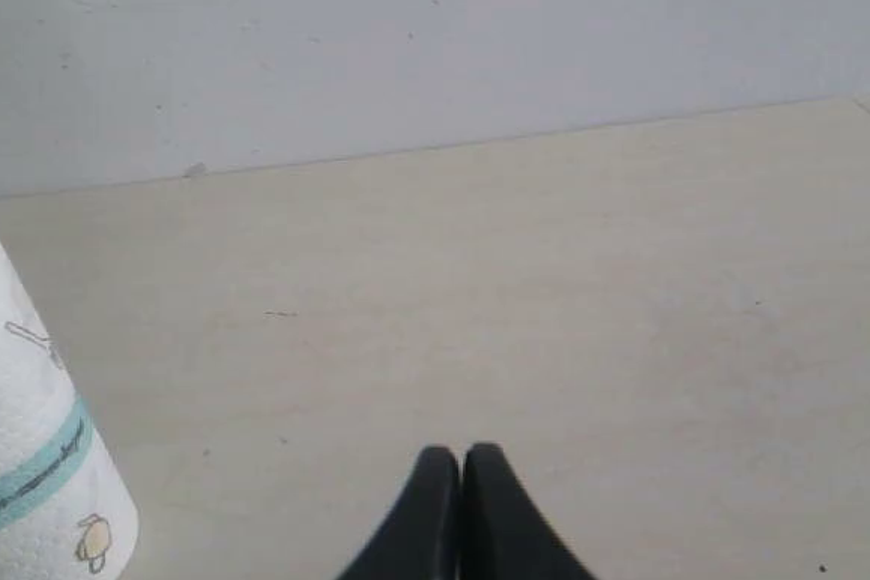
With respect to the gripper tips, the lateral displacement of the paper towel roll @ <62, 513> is 15.7 centimetres to the left.
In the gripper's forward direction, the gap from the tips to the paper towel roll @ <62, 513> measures 14.8 centimetres.
